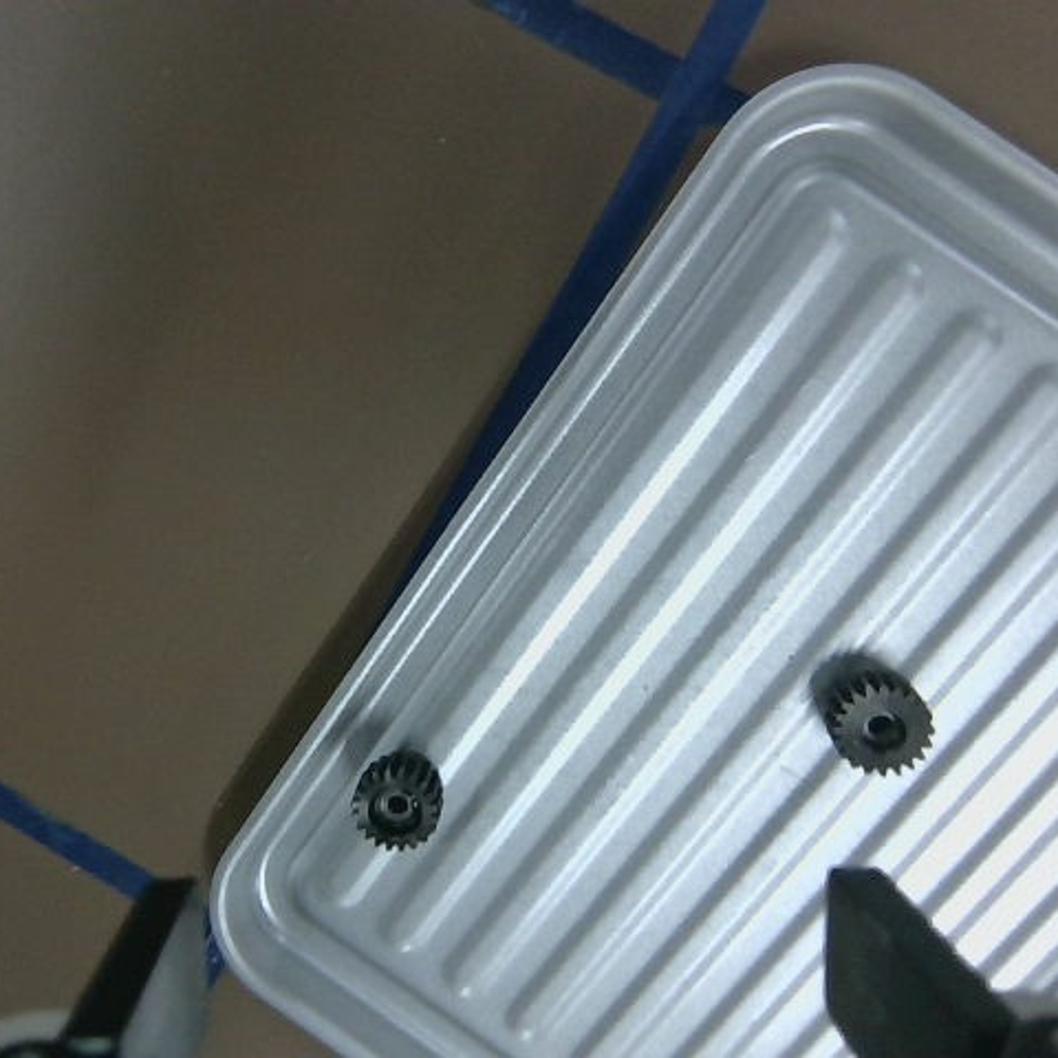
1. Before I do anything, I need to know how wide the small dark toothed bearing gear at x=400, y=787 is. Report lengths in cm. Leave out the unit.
2.1
